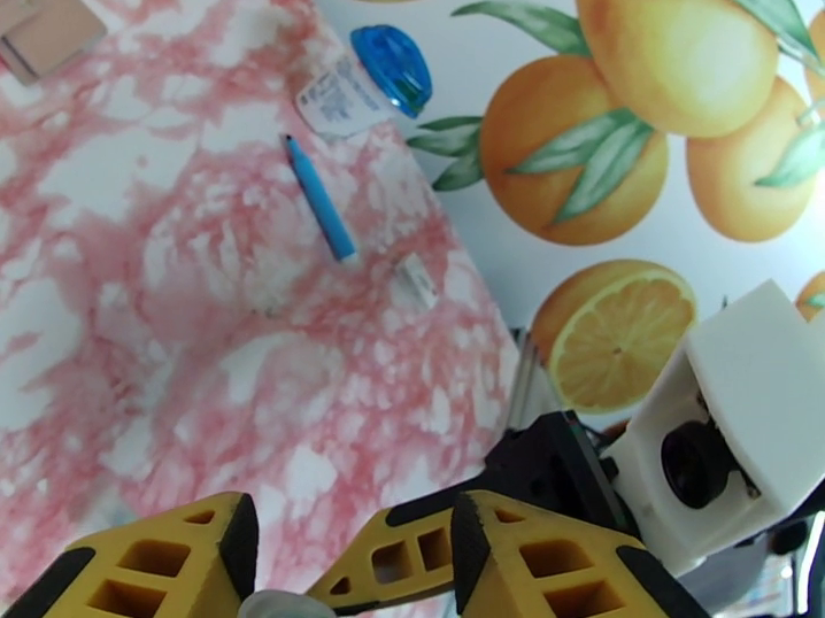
Question: Determine the lateral and vertical displacement of the end effector required to align it with the tan wallet in the gripper frame.
1: left: 21.6 cm, down: 14.0 cm 2: right: 21.6 cm, down: 14.0 cm 3: left: 21.6 cm, up: 14.0 cm 4: right: 21.6 cm, up: 14.0 cm
Answer: 3: left: 21.6 cm, up: 14.0 cm

Question: The blue pen sits on which side of the fingers, left or right?
1: left 2: right
Answer: 1: left

Question: What's the approach-axis offset to the tan wallet from the fingertips?
1: 20.9 cm 2: 12.3 cm
Answer: 1: 20.9 cm

Question: how far from the blue-lidded container located at column 360, row 92 are the gripper tips right now
1: 94.5 cm 2: 150.0 cm 3: 59.6 cm 4: 37.6 cm
Answer: 4: 37.6 cm

Question: What forward distance along the tool axis separates the fingertips from the blue pen?
1: 32.8 cm 2: 19.5 cm
Answer: 1: 32.8 cm

